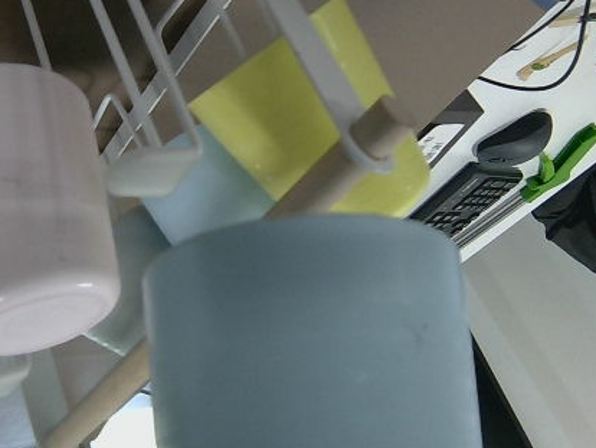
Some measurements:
Between the spot at pixel (432, 360) and the spot at pixel (493, 164), what's closest to the camera?
The spot at pixel (432, 360).
Can you tell how far the spot at pixel (351, 381) is from the camera (cm)?
10.8 centimetres.
Estimate how far from the lens the spot at pixel (49, 190) is. (in cm)
21.3 centimetres.
From this vantage point, how far off is the spot at pixel (51, 22) (cm)?
31.3 centimetres.
